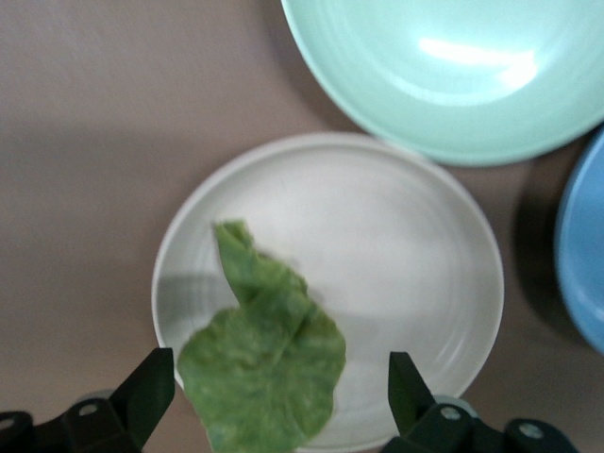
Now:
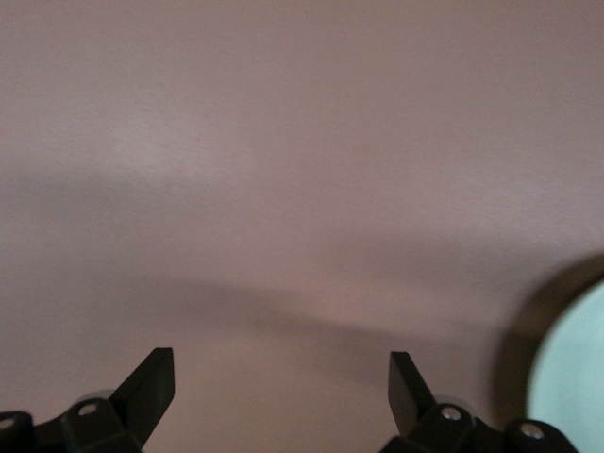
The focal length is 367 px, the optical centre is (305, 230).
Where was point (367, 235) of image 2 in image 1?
out of view
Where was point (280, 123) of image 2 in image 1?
out of view
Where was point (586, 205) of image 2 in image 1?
out of view
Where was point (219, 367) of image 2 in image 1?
out of view
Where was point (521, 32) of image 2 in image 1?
out of view
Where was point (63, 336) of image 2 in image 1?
out of view
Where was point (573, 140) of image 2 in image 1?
out of view
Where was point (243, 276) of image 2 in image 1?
out of view
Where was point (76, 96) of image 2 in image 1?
out of view
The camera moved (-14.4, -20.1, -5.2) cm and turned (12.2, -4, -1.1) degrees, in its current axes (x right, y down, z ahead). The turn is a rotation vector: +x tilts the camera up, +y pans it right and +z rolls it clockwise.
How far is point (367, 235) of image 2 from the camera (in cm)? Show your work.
Same point in image 1: out of view, so can't triangulate
Estimated depth ≈ 25.1 cm
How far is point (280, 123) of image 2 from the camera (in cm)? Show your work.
Same point in image 1: out of view, so can't triangulate
Estimated depth ≈ 24.8 cm
